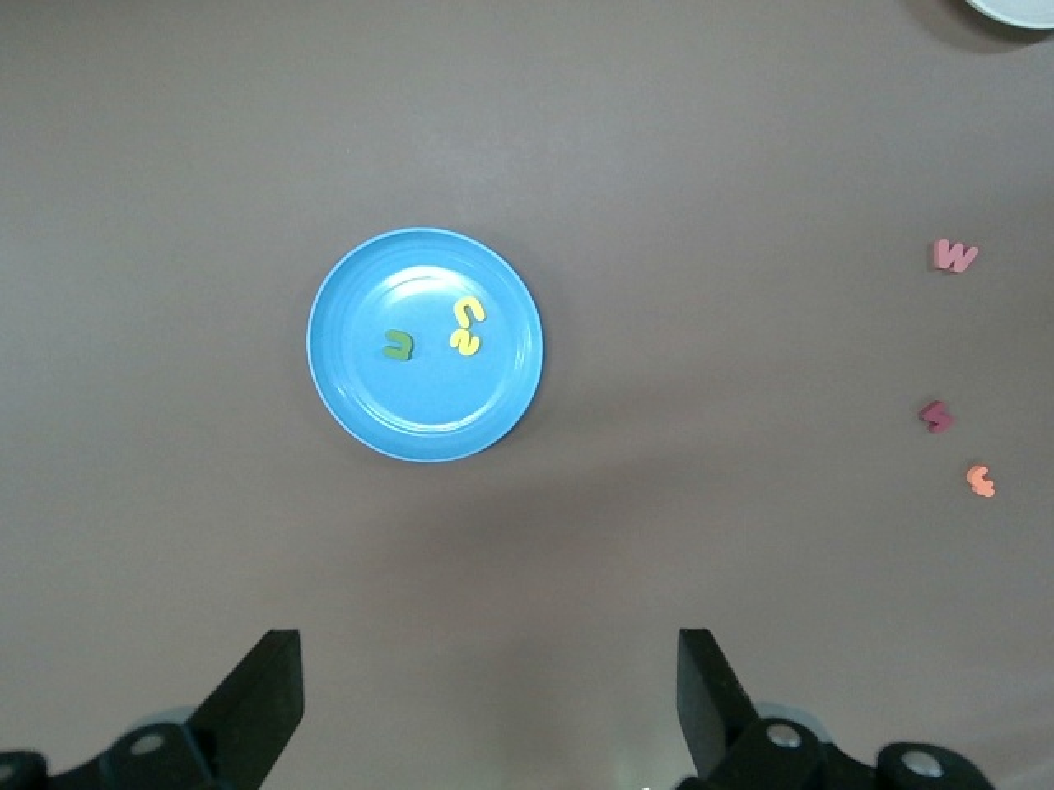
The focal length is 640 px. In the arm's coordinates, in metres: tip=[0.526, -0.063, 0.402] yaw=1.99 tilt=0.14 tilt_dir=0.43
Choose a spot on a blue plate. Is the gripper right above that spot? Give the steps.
Blue plate: pixel (422, 325)
Going straight down, the gripper lands at: (519, 371)
Gap right in the picture ≈ -0.082 m
Gap up in the picture ≈ 0.040 m
Picture right, in the arm's axes = (cos(yaw), sin(yaw)) = (cos(1.99), sin(1.99)) = (-0.407, 0.913)
Picture up, in the arm's axes = (-sin(yaw), cos(yaw)) = (-0.913, -0.407)
Move = gap right * picture right + gap up * picture up = -0.082 * (-0.407, 0.913) + 0.040 * (-0.913, -0.407) = (-0.003, -0.091) m
New position = tip + move = (0.526, -0.063) + (-0.003, -0.091) = (0.523, -0.154) m
Distance to move = sqrt((-0.003)^2 + (-0.091)^2) = 0.091 m
Lined up (within 0.02 m)? 0.091 >= 0.02, so no
